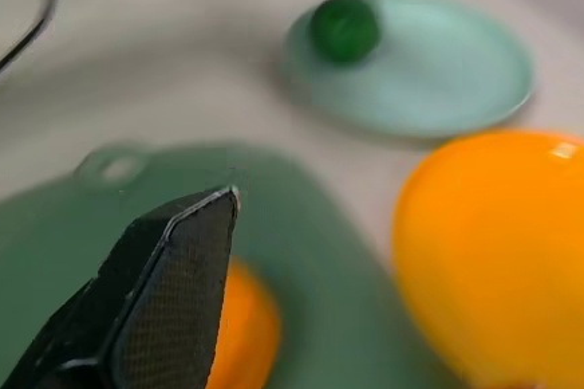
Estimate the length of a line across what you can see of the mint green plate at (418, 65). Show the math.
True size ≈ 19.7 cm
Edges: (284, 52), (532, 77)
Size in the image = √((532 − 284)² + (77 − 52)²) = 249 px
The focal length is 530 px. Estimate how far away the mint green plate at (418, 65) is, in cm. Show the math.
Depth = focal length × true size ÷ size in the image = 530 × 19.7 ÷ 249 = 41.9 cm
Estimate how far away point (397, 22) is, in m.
0.47
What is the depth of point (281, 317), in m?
0.26
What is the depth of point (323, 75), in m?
0.40
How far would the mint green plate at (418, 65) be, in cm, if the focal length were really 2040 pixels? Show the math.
Depth = focal length × true size ÷ size in the image = 2040 × 19.7 ÷ 249 = 161.4 cm
